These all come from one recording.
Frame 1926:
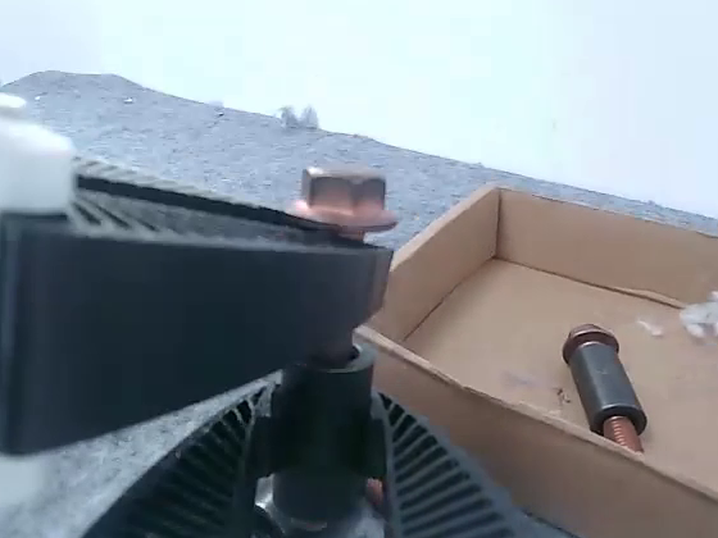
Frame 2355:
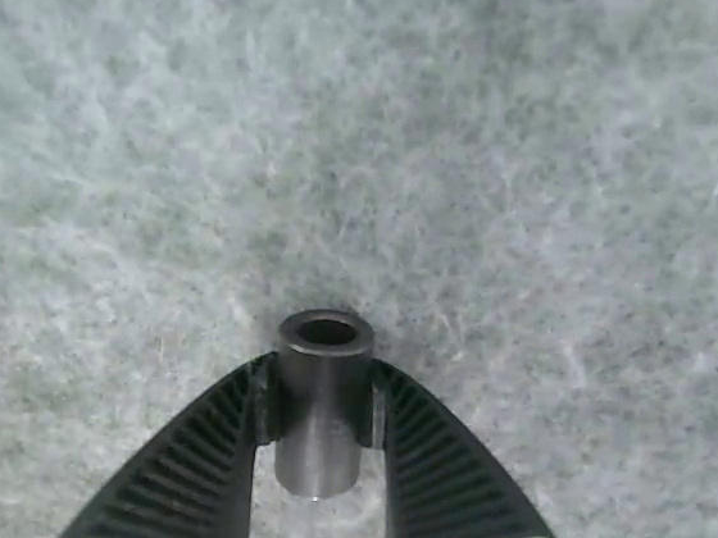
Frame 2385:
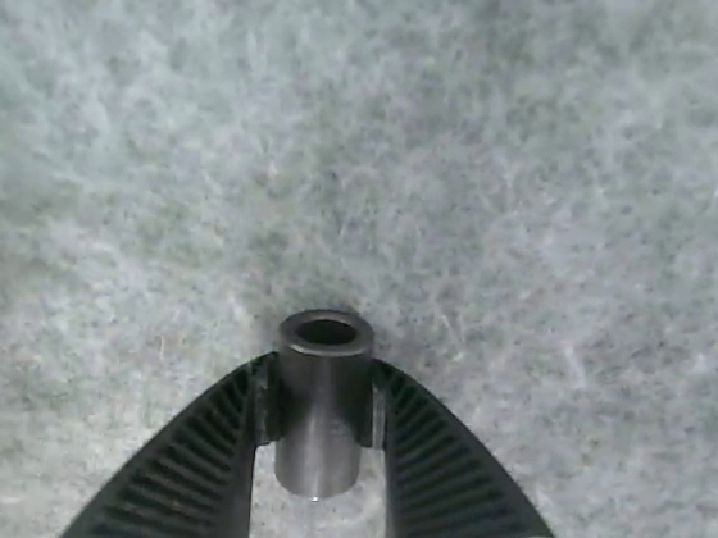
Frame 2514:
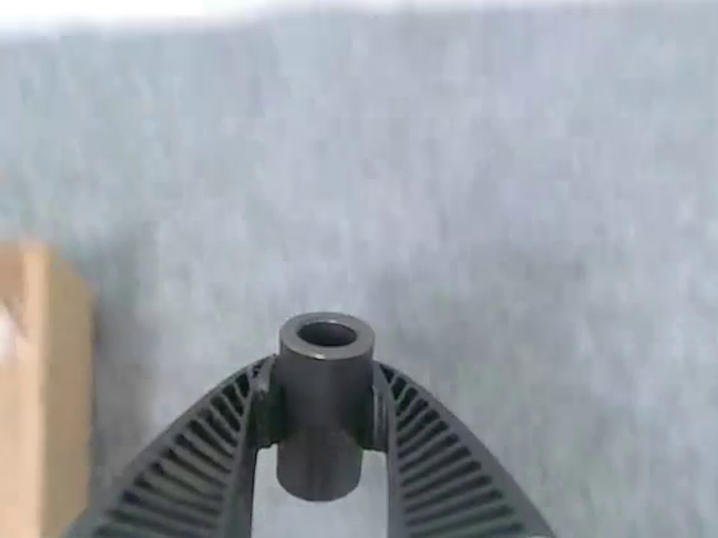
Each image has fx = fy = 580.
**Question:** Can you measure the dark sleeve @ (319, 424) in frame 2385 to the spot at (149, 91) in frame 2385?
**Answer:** about 2.8 inches

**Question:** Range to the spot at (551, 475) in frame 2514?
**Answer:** about 9.5 inches

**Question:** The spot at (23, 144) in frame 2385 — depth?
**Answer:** about 4.4 inches

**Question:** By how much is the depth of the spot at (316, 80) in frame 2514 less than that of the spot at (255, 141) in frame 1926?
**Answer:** 8.4 inches

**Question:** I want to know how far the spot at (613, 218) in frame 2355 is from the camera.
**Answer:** about 4.5 inches

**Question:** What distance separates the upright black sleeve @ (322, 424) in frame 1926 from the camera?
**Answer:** about 4.6 inches

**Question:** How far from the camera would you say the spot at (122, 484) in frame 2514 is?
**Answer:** about 3.4 inches

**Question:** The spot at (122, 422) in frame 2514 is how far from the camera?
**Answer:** about 9.2 inches

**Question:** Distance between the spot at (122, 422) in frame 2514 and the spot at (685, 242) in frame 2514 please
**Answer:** about 11.4 inches

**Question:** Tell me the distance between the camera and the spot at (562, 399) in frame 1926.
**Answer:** about 10.2 inches

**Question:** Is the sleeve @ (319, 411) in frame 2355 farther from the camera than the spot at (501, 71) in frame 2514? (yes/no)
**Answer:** no

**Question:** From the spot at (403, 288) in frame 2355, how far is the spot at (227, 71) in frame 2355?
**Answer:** about 2.1 inches

